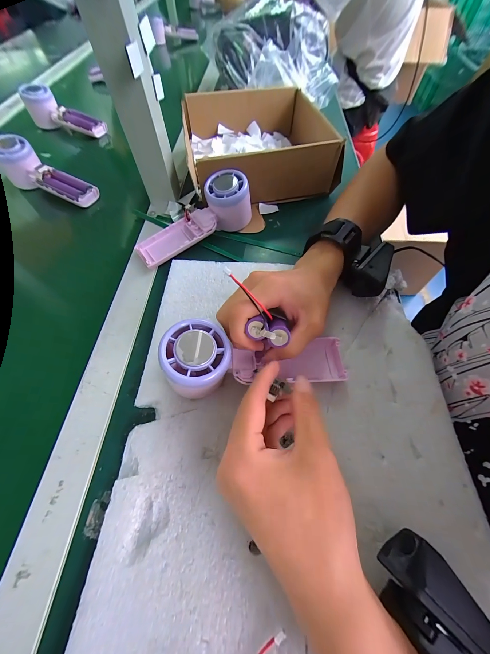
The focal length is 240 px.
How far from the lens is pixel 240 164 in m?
0.31

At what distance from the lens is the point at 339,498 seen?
0.13 metres

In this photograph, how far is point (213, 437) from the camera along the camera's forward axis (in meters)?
0.21

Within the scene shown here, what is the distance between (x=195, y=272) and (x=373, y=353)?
217mm

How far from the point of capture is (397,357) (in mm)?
239

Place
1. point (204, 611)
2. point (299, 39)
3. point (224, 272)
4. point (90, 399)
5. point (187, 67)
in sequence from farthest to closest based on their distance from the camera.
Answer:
point (187, 67), point (299, 39), point (224, 272), point (90, 399), point (204, 611)

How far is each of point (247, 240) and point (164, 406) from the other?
0.781 feet

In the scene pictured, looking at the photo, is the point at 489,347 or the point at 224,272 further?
the point at 224,272

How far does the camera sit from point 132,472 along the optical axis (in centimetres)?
19.6

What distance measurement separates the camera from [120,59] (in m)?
0.23

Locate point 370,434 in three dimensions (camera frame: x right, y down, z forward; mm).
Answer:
(109, 93, 207)

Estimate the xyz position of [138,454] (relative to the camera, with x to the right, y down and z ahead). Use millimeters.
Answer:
(-89, 106, 199)

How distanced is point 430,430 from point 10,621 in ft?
1.12

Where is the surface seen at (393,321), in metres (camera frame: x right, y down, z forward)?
(0.160, -0.006, 0.257)

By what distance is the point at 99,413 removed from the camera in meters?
0.22

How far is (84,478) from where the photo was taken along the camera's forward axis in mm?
200

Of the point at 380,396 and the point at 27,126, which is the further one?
the point at 27,126

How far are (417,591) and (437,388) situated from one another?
6.09 inches

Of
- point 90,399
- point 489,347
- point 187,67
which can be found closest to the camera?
point 489,347

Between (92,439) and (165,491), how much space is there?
3.31 inches

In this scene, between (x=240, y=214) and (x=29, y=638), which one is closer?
(x=29, y=638)

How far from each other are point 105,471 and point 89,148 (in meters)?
0.63

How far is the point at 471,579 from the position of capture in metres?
0.16
